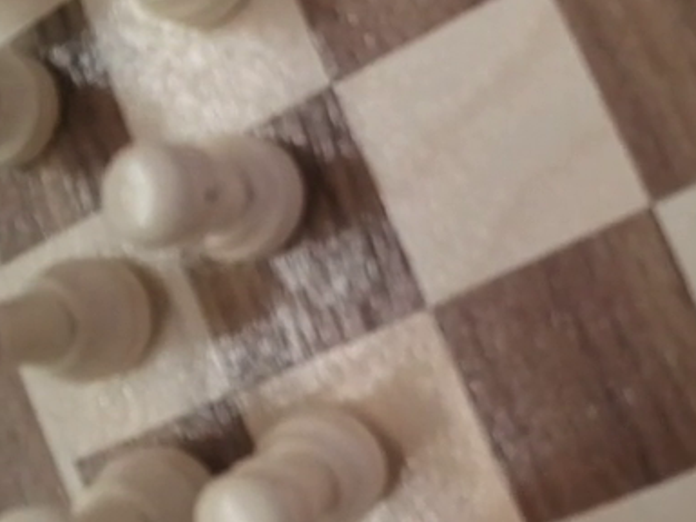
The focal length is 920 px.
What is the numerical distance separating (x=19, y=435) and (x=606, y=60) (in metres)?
0.100

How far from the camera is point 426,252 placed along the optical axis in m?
0.113

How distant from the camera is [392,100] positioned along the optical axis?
0.373 ft

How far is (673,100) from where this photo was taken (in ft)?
0.334

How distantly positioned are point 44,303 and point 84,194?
0.89 inches

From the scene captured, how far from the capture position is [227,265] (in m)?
0.122

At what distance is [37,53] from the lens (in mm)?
132

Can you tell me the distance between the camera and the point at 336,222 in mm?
117

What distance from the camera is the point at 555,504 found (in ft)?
0.358

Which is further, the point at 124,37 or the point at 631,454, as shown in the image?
the point at 124,37

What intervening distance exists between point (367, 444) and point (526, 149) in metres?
0.041

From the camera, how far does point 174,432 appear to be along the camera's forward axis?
12.7 centimetres

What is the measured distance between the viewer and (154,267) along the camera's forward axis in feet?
0.416

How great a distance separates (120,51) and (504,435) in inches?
2.91

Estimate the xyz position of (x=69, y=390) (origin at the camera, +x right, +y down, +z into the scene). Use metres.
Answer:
(-0.041, 0.019, 0.133)

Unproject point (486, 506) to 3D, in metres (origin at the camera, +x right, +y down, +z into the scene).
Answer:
(0.017, 0.031, 0.112)

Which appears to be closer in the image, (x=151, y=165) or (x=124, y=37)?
(x=151, y=165)

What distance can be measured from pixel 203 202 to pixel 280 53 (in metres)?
0.030

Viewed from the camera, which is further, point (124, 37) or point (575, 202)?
point (124, 37)

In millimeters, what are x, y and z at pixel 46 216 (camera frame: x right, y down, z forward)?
(-44, -6, 133)
